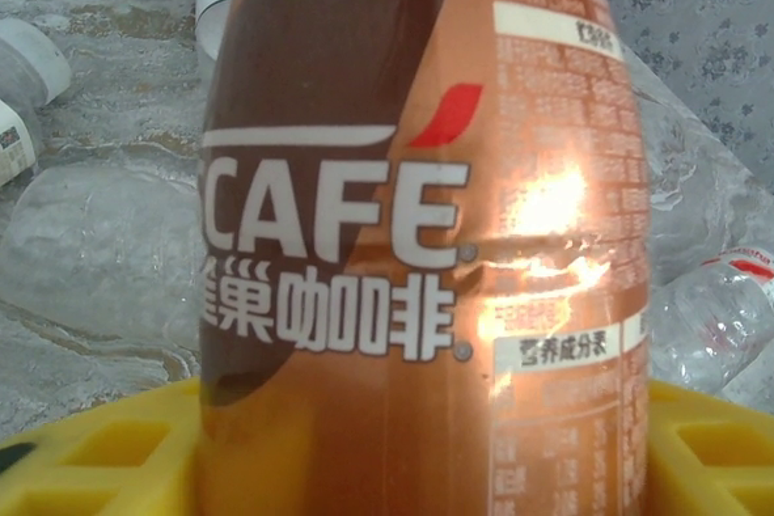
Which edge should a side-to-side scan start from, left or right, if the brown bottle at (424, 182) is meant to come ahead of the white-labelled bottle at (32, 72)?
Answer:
right
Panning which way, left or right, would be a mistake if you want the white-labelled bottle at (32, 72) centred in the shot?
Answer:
right
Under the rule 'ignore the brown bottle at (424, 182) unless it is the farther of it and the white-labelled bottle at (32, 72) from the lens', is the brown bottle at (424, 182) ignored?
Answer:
yes
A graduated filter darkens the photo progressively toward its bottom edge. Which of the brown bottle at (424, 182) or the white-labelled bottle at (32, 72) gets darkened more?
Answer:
the brown bottle
